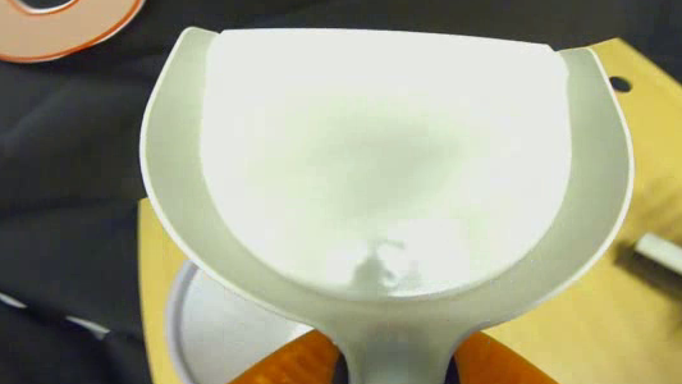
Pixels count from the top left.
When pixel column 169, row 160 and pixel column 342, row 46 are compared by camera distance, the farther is pixel column 342, row 46.
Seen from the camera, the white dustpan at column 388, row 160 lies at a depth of 183 millimeters.
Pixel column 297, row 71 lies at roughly 187 millimeters from the camera.
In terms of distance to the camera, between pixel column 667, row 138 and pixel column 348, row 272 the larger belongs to pixel column 667, row 138.
